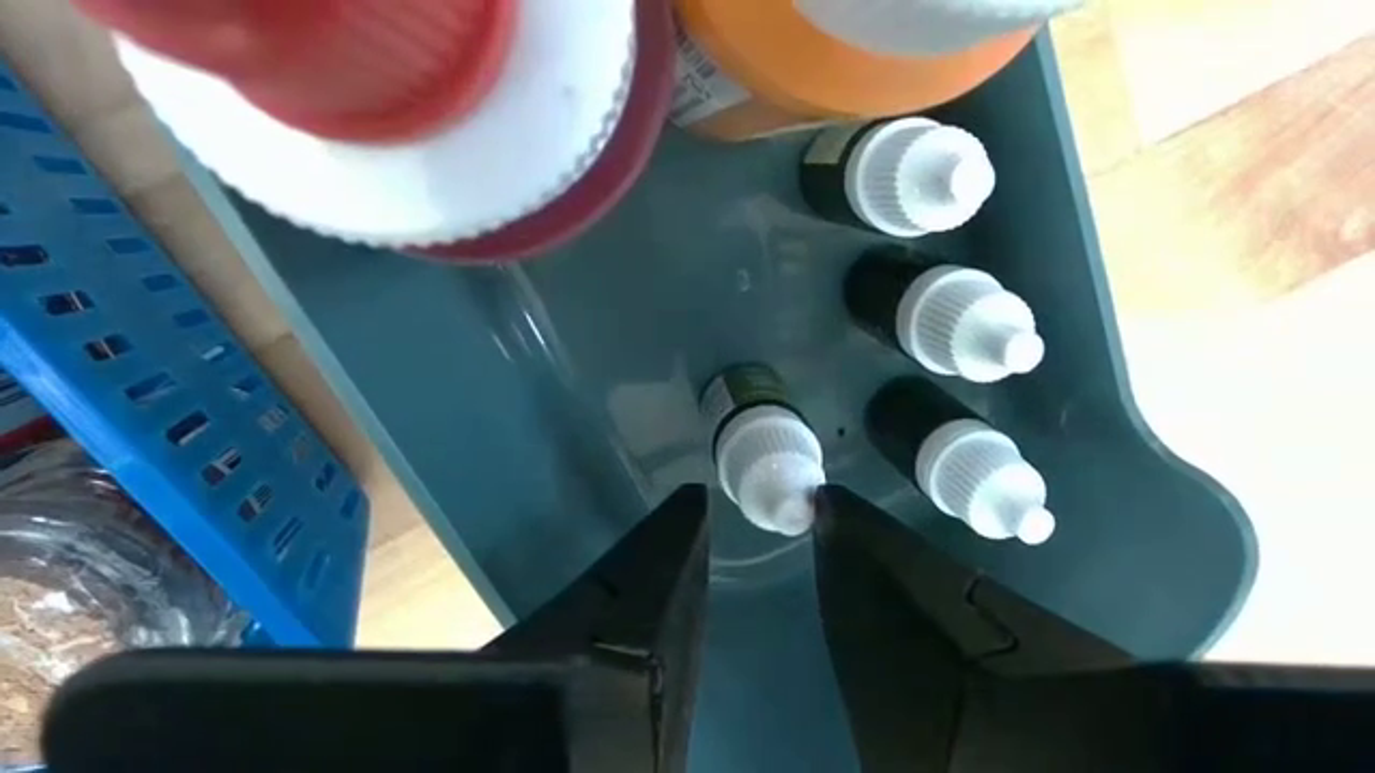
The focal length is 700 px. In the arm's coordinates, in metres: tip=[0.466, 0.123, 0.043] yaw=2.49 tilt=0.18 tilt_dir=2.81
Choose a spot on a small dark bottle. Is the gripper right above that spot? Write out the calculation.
Small dark bottle: pixel (748, 404)
Spot straight below the gripper: (758, 514)
Error right in the picture ~ 0.004 m
Error up in the picture ~ 0.012 m
Picture right, in the arm's axes = (cos(yaw), sin(yaw)) = (cos(2.49), sin(2.49)) = (-0.795, 0.606)
Picture up, in the arm's axes = (-sin(yaw), cos(yaw)) = (-0.606, -0.795)
Move = error right * picture right + error up * picture up = 0.004 * (-0.795, 0.606) + 0.012 * (-0.606, -0.795) = (-0.010, -0.007) m
Target = tip + move = (0.466, 0.123) + (-0.010, -0.007) = (0.456, 0.116) m
Distance to move = sqrt((-0.010)**2 + (-0.007)**2) = 0.012 m
Lined up (within 0.02 m)? 0.012 < 0.02, so yes
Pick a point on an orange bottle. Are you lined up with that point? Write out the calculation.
Orange bottle: pixel (836, 52)
Spot straight below the gripper: (758, 514)
Error right in the picture ~ -0.005 m (as if seen from straight overhead; perspective puts the point's pixel right of the landing spot)
Error up in the picture ~ 0.060 m
Picture right, in the arm's axes = (cos(yaw), sin(yaw)) = (cos(2.49), sin(2.49)) = (-0.795, 0.606)
Picture up, in the arm's axes = (-sin(yaw), cos(yaw)) = (-0.606, -0.795)
Move = error right * picture right + error up * picture up = -0.005 * (-0.795, 0.606) + 0.060 * (-0.606, -0.795) = (-0.032, -0.051) m
Target = tip + move = (0.466, 0.123) + (-0.032, -0.051) = (0.434, 0.072) m
Distance to move = sqrt((-0.032)**2 + (-0.051)**2) = 0.060 m
Lined up (within 0.02 m)? 0.060 >= 0.02, so no
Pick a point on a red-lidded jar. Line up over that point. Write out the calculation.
Red-lidded jar: pixel (409, 108)
Spot straight below the gripper: (758, 514)
Error right in the picture ~ -0.034 m
Error up in the picture ~ 0.055 m
Picture right, in the arm's axes = (cos(yaw), sin(yaw)) = (cos(2.49), sin(2.49)) = (-0.795, 0.606)
Picture up, in the arm's axes = (-sin(yaw), cos(yaw)) = (-0.606, -0.795)
Move = error right * picture right + error up * picture up = -0.034 * (-0.795, 0.606) + 0.055 * (-0.606, -0.795) = (-0.006, -0.064) m
Target = tip + move = (0.466, 0.123) + (-0.006, -0.064) = (0.460, 0.059) m
Distance to move = sqrt((-0.006)**2 + (-0.064)**2) = 0.064 m
Lined up before moving (within 0.02 m)? 0.064 >= 0.02, so no
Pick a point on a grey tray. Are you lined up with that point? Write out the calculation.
Grey tray: pixel (1086, 505)
Spot straight below the gripper: (758, 514)
Error right in the picture ~ 0.063 m
Error up in the picture ~ -0.007 m
Picture right, in the arm's axes = (cos(yaw), sin(yaw)) = (cos(2.49), sin(2.49)) = (-0.795, 0.606)
Picture up, in the arm's axes = (-sin(yaw), cos(yaw)) = (-0.606, -0.795)
Move = error right * picture right + error up * picture up = 0.063 * (-0.795, 0.606) + (-0.007) * (-0.606, -0.795) = (-0.046, 0.044) m
Target = tip + move = (0.466, 0.123) + (-0.046, 0.044) = (0.420, 0.167) m
Distance to move = sqrt((-0.046)**2 + 0.044**2) = 0.064 m
Lined up (within 0.02 m)? 0.064 >= 0.02, so no
